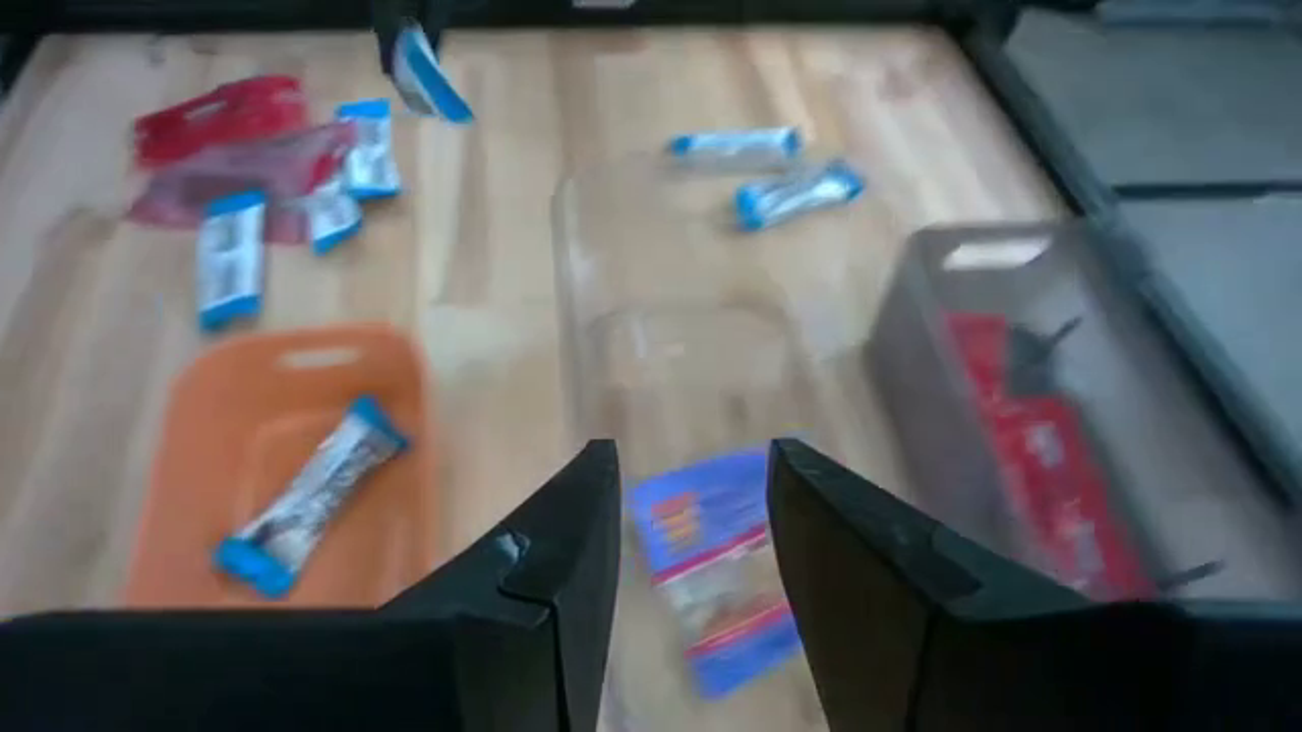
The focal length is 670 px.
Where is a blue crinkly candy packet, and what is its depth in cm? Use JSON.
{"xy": [698, 509], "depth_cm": 31.0}
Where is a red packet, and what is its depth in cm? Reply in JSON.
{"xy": [255, 108], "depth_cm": 43.6}
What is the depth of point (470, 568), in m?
0.064
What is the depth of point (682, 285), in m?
0.404
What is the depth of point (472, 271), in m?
0.397
